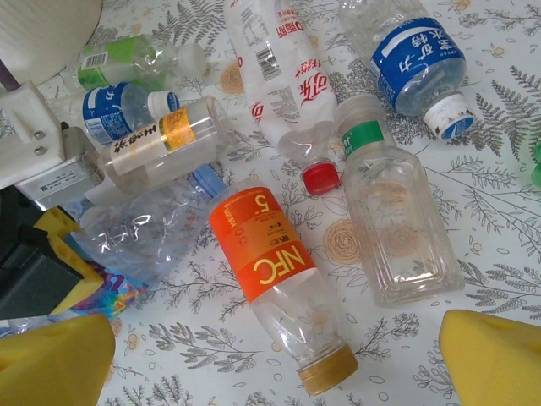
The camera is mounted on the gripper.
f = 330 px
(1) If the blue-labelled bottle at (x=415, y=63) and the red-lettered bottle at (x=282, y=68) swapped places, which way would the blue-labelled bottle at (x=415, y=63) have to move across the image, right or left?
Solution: left
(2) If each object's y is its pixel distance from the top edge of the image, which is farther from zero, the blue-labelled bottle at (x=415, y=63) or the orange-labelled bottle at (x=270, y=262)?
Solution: the orange-labelled bottle
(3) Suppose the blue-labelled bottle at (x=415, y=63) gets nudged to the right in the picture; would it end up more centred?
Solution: no
